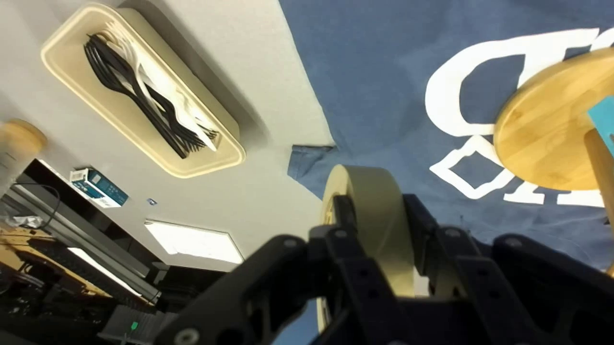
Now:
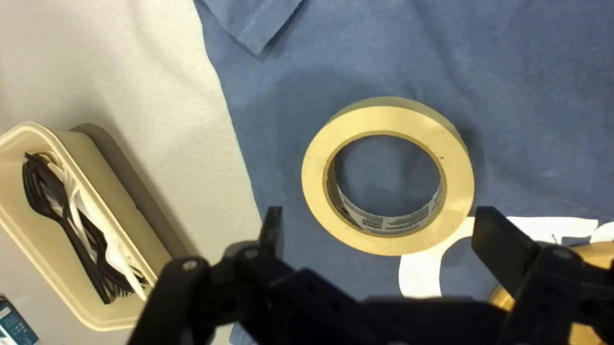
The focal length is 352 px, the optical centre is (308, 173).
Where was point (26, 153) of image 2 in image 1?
[87, 34]
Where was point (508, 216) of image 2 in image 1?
[522, 36]
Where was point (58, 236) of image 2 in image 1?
[133, 106]
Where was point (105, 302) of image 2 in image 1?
[182, 157]
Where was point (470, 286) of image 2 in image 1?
[485, 103]
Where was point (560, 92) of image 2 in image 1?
out of view
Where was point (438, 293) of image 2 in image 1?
[458, 112]
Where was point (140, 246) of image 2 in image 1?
[206, 104]
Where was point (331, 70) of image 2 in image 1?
out of view
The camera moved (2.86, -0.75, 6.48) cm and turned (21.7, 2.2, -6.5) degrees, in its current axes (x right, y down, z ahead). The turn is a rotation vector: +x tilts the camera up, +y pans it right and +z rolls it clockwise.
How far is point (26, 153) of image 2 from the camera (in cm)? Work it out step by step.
In image 1: (87, 34)
Lens distortion: small
With the camera's turn undone = (87, 34) rotated by (-21.7, -2.2, 6.5) degrees = (96, 149)
Parallax in x = 96 − 26 = 70 px
Pixels from centre = 96 − 308 = -212 px
Depth = (focal length × move right − pixels from centre × move ahead) / parallax = (352 × 2.86 − (-212) × 6.48) / 70 = (1006.72 − (-1373.76)) / 70 = 2380.48 / 70 = 34.0 cm
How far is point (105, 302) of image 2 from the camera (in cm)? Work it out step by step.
In image 1: (182, 157)
Lens distortion: small
With the camera's turn undone = (182, 157) rotated by (-21.7, -2.2, 6.5) degrees = (155, 279)
Parallax in x = 155 − 105 = 50 px
Pixels from centre = 155 − 308 = -153 px
Depth = (focal length × move right − pixels from centre × move ahead) / parallax = (352 × 2.86 − (-153) × 6.48) / 50 = (1006.72 − (-991.44)) / 50 = 1998.16 / 50 = 40.0 cm
